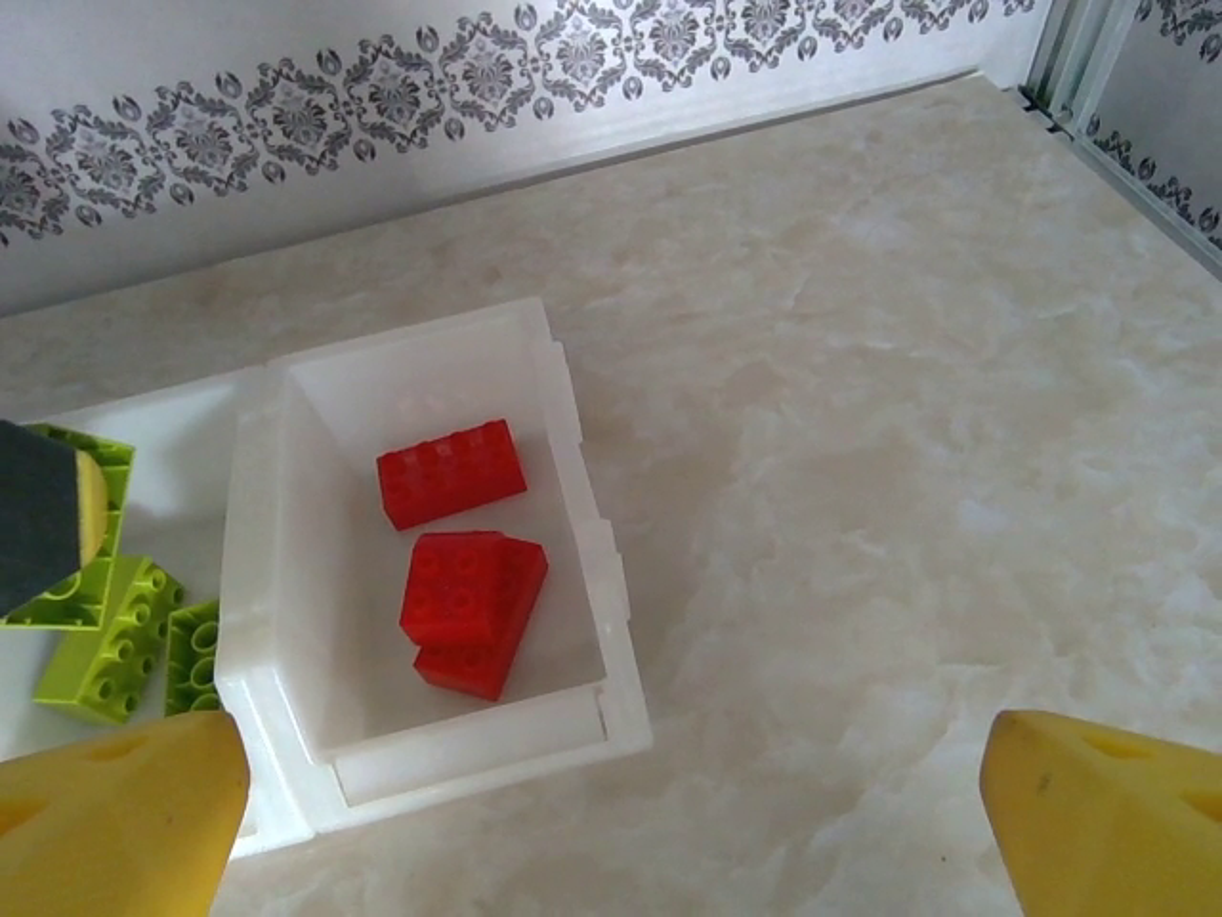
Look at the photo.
(1) To slide the red lego near (455, 472) toward the lime green lego near (100, 669), which way do I push it, left or right, from the camera's view?
Solution: left
(2) Which would be the incorrect pick if the instruction was 'take the one on the right in this view', the lime green lego near (100, 669) or the red lego near (455, 472)?
Solution: the lime green lego
(3) If a banner gradually covered the image from the top down, which of the red lego near (455, 472) or the lime green lego near (100, 669) would be hidden first?
Solution: the red lego
